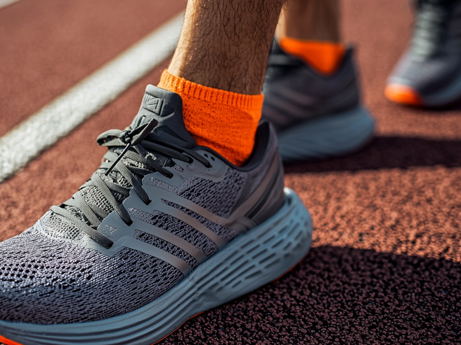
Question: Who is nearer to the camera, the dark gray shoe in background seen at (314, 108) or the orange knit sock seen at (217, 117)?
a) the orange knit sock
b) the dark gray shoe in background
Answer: a

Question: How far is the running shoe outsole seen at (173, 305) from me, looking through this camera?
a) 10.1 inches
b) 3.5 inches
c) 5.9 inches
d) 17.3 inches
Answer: d

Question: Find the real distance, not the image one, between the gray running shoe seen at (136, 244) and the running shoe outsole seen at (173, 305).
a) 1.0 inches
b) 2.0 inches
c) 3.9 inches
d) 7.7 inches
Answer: b

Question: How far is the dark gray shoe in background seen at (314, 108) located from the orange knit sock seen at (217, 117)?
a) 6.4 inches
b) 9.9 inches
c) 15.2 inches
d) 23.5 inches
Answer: b

